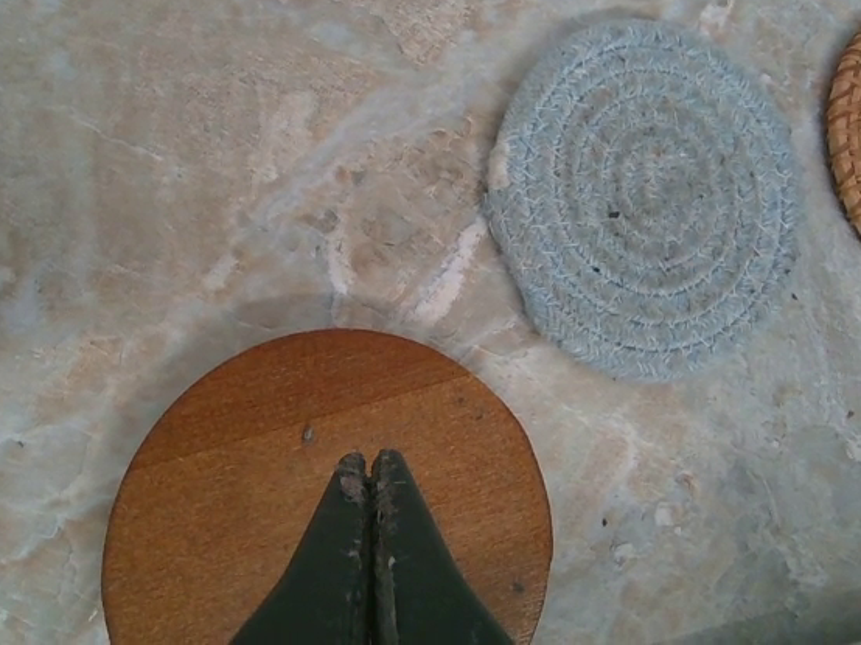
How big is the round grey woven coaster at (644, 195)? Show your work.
True span: about 10.3 cm
Opposite edges: (572, 32), (715, 350)
Apparent span = sqrt((715 - 572)^2 + (350 - 32)^2) = 349 px
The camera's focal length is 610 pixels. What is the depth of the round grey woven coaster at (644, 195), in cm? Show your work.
Distance = focal length * true span / apparent span = 610 * 10.3 / 349 = 18.0 cm
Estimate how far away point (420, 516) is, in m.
0.071
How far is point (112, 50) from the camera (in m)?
0.158
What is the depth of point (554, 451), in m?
0.172
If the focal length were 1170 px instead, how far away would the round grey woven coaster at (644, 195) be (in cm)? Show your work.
Distance = focal length * true span / apparent span = 1170 * 10.3 / 349 = 34.5 cm
